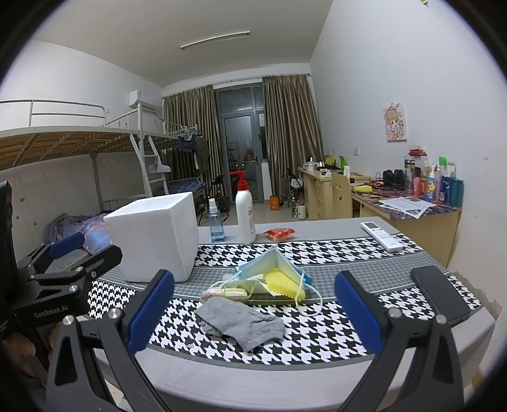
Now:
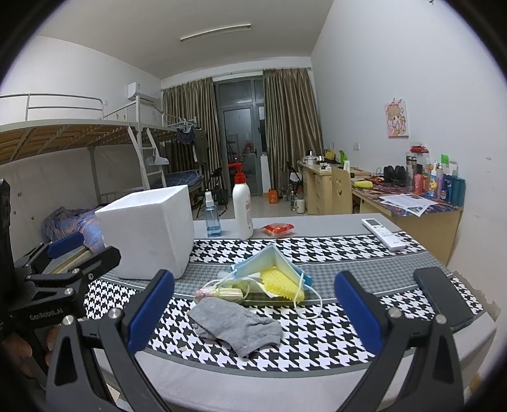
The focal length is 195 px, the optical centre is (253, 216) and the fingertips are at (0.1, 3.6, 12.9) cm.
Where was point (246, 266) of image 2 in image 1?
[250, 268]
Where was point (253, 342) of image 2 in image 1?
[257, 338]
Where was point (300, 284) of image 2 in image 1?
[300, 284]
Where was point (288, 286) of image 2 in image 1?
[290, 285]
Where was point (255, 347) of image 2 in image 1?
[259, 342]
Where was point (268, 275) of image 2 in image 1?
[271, 276]
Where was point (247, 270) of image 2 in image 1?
[251, 272]
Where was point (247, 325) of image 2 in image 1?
[252, 322]
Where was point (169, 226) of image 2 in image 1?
[176, 231]
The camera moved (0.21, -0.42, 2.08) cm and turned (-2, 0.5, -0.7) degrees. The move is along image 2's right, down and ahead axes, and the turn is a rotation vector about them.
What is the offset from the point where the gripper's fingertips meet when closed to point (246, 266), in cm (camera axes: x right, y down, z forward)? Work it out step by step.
Same point in image 1: (250, 268)
Lens distortion: small
Corrected for the turn = (250, 268) rotated by (2, -0.5, 0.7) degrees = (248, 261)
Disparity in y = 261 − 266 = -5 px, too small to triangulate
Estimated depth ≈ 29.8 cm
Right of the camera ≈ -1.1 cm
Down from the camera ≈ 7.9 cm
Offset = (right, down, depth) − fingertips = (-1.1, 7.9, 29.8) − (0.1, 3.6, 12.9) = (-1.2, 4.3, 16.9) cm
Would closing now pinch that exact spot? no
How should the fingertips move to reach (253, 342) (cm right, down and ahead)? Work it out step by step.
Same point in image 1: (257, 338)
Lens distortion: too large to triangulate
Estimated depth ≈ 20.2 cm
Right of the camera ≈ -0.1 cm
Down from the camera ≈ 15.5 cm
Offset = (right, down, depth) − fingertips = (-0.1, 15.5, 20.2) − (0.1, 3.6, 12.9) = (-0.2, 11.9, 7.3) cm
Would closing now pinch that exact spot? no
